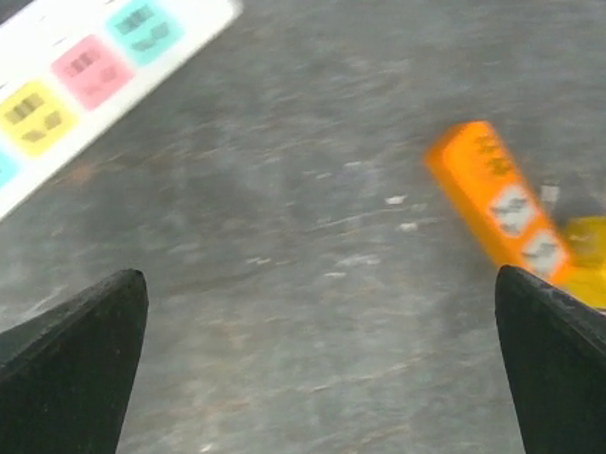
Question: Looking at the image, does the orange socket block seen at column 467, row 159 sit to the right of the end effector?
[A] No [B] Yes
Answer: [B]

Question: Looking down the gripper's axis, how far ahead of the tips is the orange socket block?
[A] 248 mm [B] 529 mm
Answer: [A]

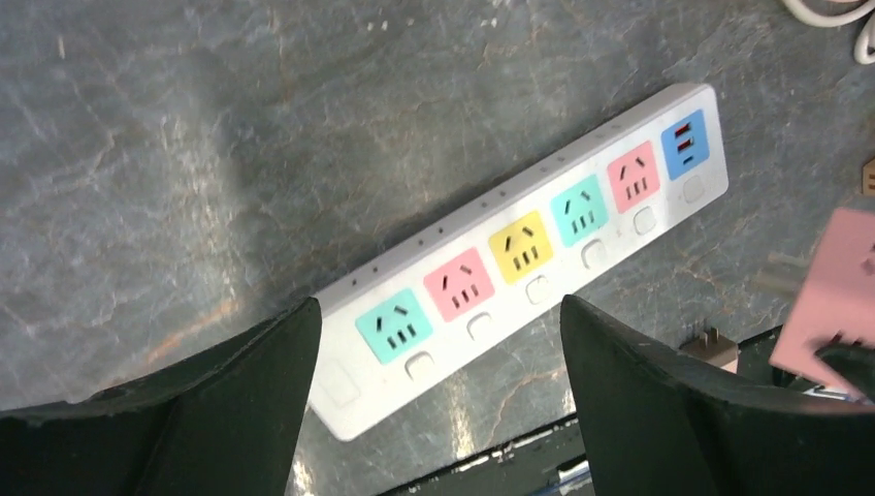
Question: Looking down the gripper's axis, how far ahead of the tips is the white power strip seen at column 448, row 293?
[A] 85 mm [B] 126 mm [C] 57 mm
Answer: [C]

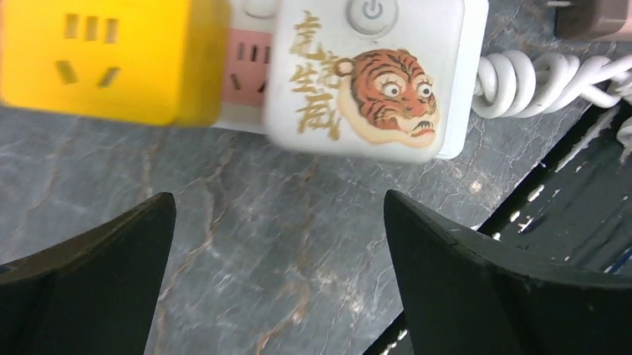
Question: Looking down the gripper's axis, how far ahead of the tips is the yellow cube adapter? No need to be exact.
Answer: 21 mm

